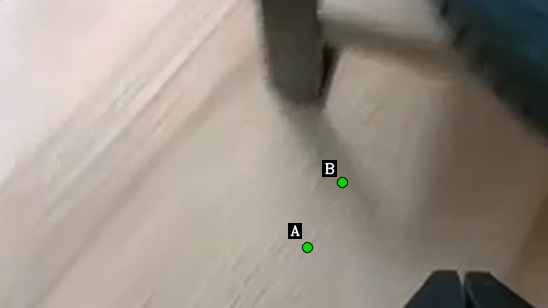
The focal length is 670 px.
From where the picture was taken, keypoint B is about 0.150 meters away.
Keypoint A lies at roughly 0.147 meters from the camera.
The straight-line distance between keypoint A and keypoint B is 0.016 meters.
